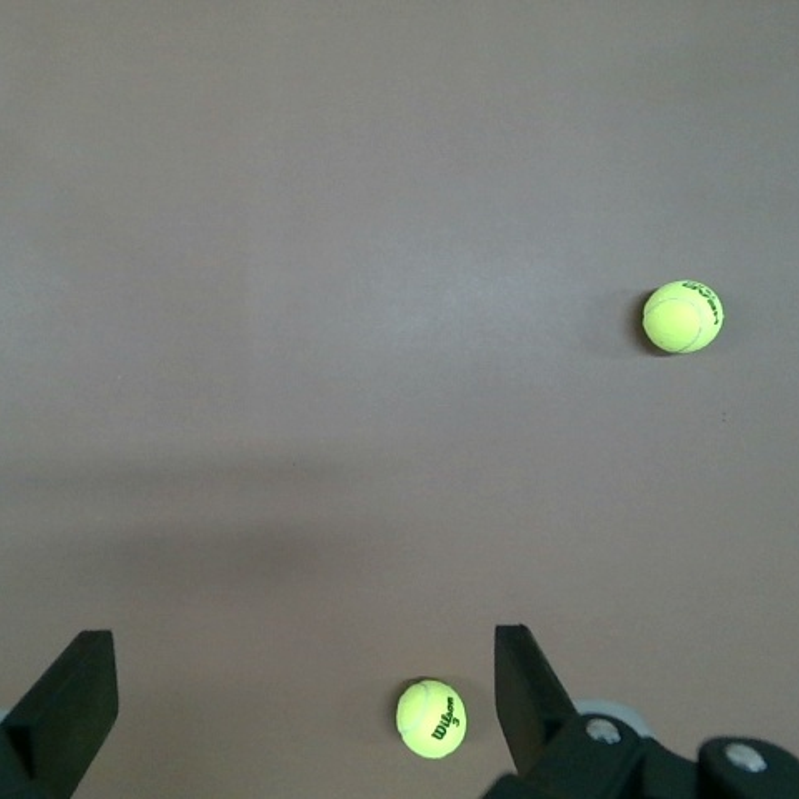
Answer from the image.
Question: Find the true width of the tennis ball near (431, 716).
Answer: 2.6 inches

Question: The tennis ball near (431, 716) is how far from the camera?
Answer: 23.9 inches

